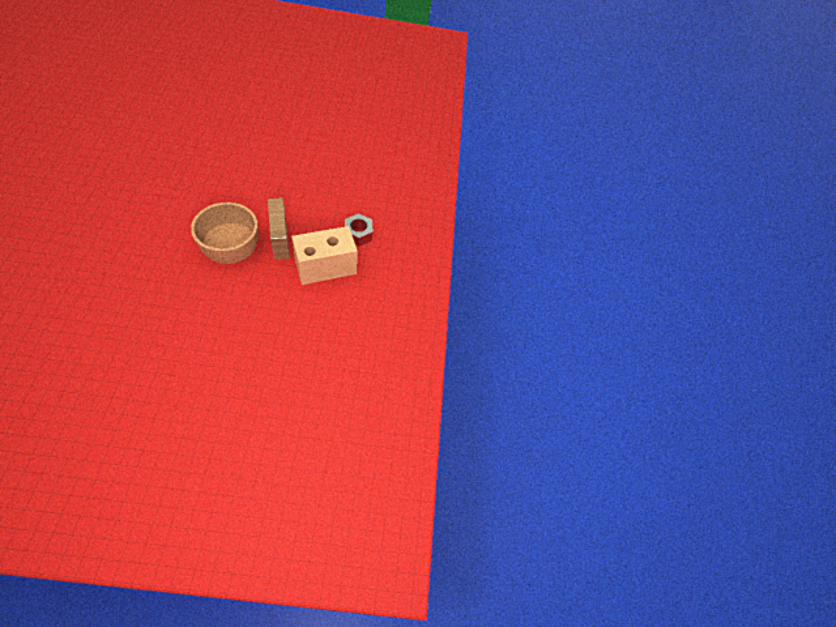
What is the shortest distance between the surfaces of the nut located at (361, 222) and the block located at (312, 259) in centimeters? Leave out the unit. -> 1.2
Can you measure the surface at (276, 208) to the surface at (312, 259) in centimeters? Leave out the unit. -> 10.3
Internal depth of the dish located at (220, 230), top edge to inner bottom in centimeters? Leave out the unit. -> 3.2
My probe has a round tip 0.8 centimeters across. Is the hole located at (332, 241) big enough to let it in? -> yes
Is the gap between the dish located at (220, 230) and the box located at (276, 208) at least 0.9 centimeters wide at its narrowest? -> yes
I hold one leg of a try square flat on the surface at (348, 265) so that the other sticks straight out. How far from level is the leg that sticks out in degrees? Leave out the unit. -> 0
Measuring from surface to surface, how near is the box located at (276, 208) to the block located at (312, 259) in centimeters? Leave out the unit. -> 0.7
